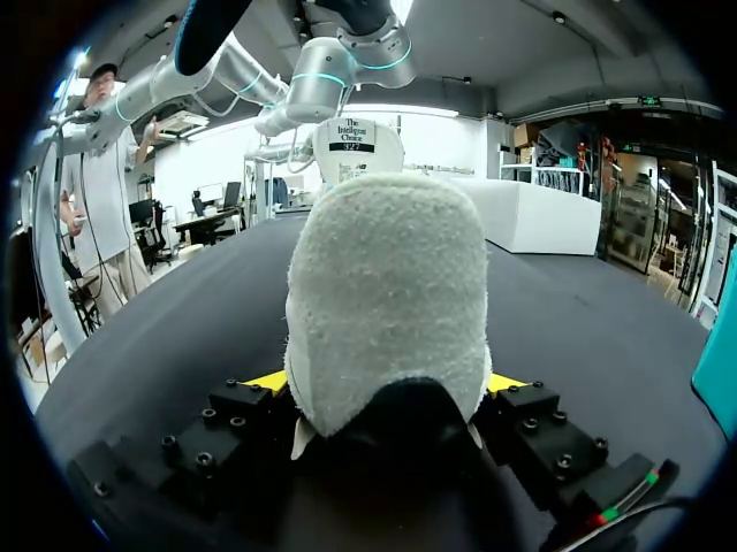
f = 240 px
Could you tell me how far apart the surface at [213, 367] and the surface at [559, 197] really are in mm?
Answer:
595 millimeters
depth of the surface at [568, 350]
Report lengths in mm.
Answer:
159 millimeters
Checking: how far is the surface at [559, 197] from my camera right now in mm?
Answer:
383 millimeters
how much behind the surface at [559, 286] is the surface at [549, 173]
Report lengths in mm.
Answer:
2507 millimeters
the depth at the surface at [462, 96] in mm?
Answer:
3650 millimeters
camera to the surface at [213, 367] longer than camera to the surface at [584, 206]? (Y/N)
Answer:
N
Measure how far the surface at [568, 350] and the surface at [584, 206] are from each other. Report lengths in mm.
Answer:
448 millimeters
